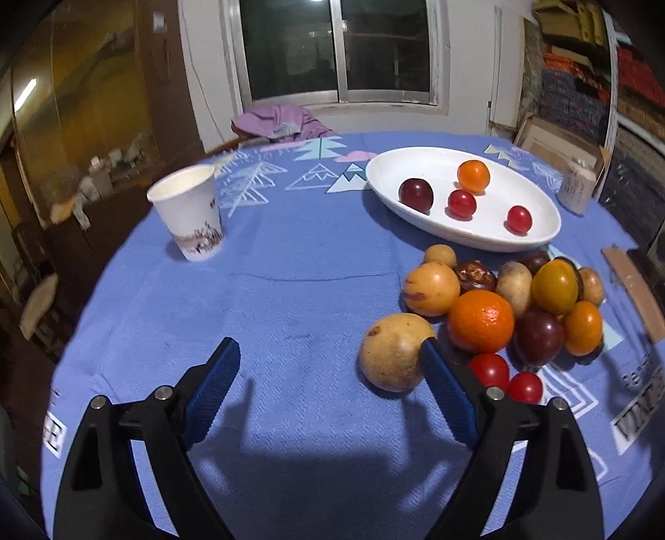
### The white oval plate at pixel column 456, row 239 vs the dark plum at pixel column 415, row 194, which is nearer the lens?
the white oval plate

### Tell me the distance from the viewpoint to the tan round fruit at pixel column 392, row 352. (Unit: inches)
4.8 inches

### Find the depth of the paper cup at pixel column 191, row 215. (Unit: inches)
8.2 inches

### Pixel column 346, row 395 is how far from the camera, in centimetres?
14.0 centimetres

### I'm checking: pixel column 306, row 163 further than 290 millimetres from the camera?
yes

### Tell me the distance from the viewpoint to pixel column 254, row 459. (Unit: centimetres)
11.2 centimetres

